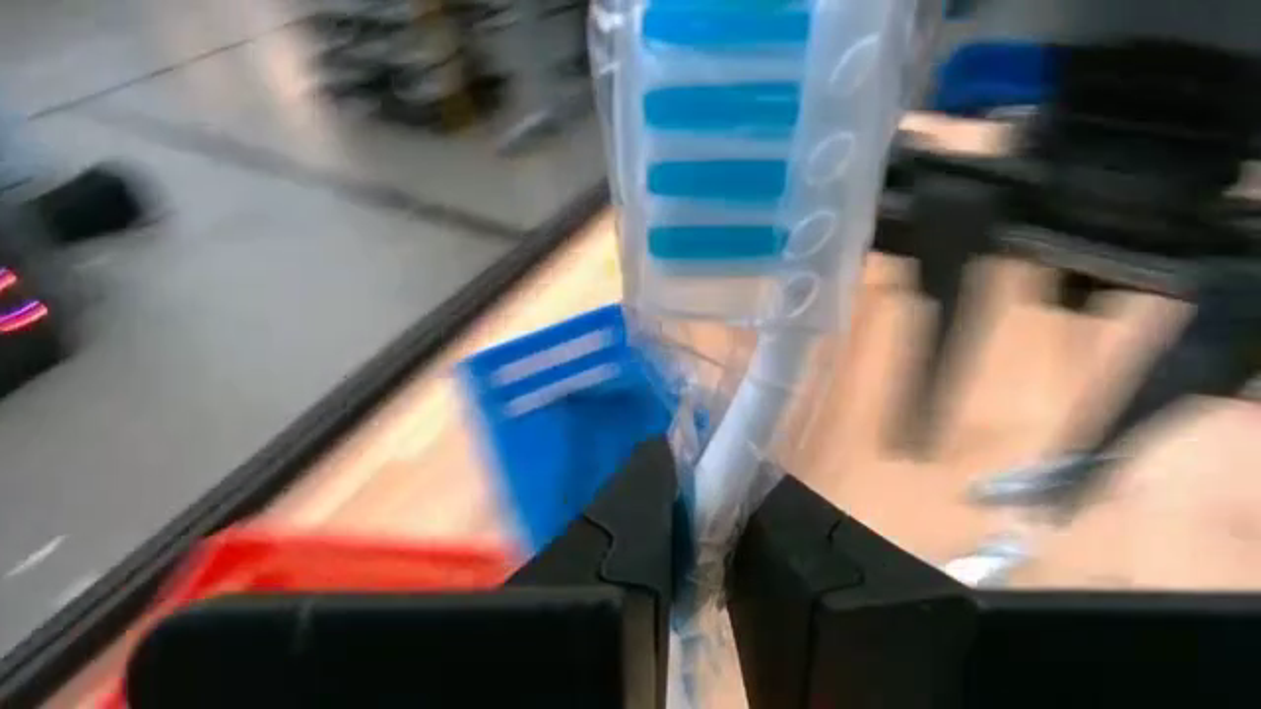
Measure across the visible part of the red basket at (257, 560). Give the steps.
Real size ≈ 13.8 cm
Edge pixels: (176, 575), (472, 547)
Size in pixels = √((472 - 176)² + (575 - 547)²) = 297 px
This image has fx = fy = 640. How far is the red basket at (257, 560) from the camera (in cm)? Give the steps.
Distance from the camera = focal length · real size / size in pixels = 640 · 13.8 / 297 = 29.7 cm
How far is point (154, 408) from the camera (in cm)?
172.3
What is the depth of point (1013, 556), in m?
0.312
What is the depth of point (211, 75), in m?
3.728
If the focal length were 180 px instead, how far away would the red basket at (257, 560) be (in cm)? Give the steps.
Distance from the camera = focal length · real size / size in pixels = 180 · 13.8 / 297 = 8.4 cm
